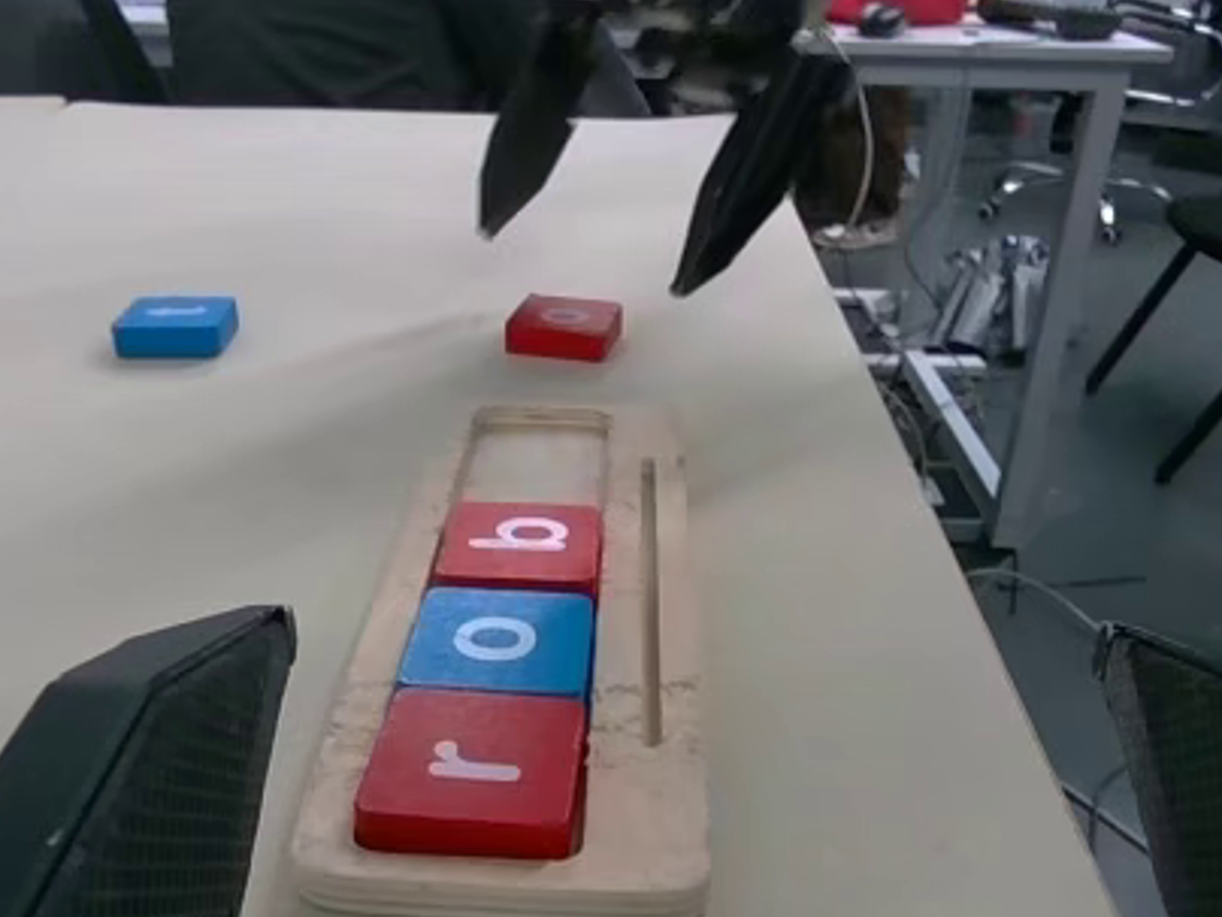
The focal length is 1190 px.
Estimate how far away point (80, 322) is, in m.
0.39
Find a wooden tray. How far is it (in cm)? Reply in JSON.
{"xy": [636, 876], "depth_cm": 16.8}
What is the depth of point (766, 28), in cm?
31.2
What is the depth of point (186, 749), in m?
0.08
